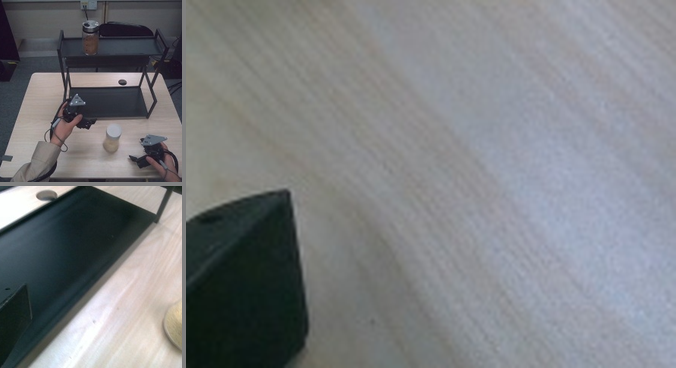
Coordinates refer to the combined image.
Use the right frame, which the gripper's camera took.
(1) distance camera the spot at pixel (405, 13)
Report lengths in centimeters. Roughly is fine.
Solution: 17 centimeters.
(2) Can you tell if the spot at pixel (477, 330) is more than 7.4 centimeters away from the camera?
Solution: Yes.
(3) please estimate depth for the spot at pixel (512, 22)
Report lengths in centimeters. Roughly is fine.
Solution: 16 centimeters.
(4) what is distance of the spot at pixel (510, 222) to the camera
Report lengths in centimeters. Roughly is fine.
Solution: 14 centimeters.
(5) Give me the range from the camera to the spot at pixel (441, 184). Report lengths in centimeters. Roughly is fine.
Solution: 15 centimeters.
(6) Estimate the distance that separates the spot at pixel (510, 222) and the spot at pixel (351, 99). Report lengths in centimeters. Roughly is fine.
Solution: 5 centimeters.
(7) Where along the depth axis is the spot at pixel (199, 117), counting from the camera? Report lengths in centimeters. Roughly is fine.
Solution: 16 centimeters.
